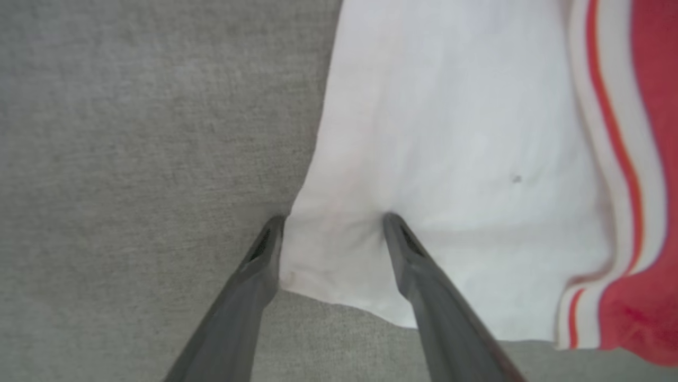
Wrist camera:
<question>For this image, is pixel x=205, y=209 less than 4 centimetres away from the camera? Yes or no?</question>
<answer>no</answer>
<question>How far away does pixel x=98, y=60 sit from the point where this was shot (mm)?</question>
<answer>It's roughly 78 millimetres from the lens.</answer>
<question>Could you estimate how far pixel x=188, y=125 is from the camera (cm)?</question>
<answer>8.6 centimetres.</answer>
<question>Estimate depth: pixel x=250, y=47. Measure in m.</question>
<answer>About 0.082 metres from the camera.</answer>
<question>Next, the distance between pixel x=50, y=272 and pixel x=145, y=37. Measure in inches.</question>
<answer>About 3.7 inches.</answer>
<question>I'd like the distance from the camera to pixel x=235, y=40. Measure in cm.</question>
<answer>Maybe 8.1 centimetres.</answer>
